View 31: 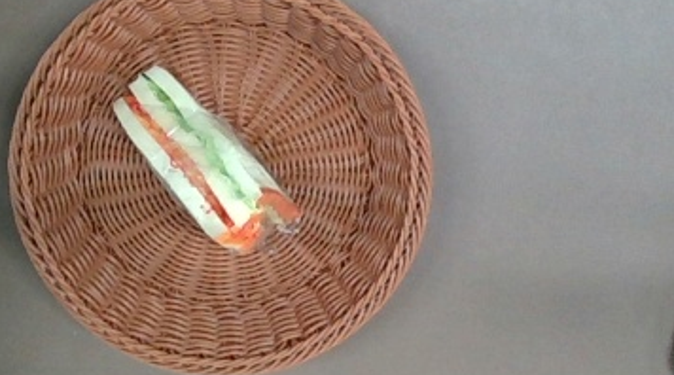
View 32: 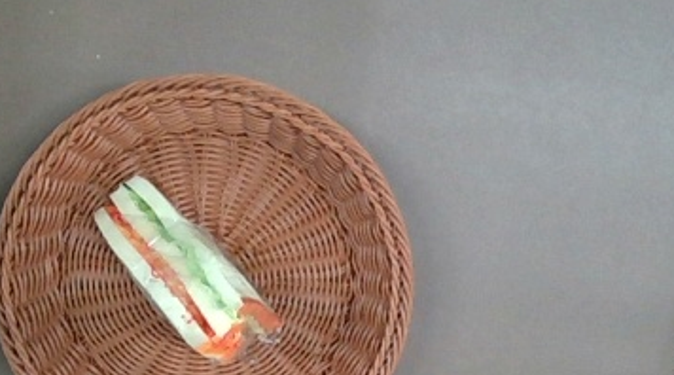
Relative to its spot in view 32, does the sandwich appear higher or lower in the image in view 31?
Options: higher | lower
higher
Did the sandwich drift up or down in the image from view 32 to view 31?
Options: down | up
up
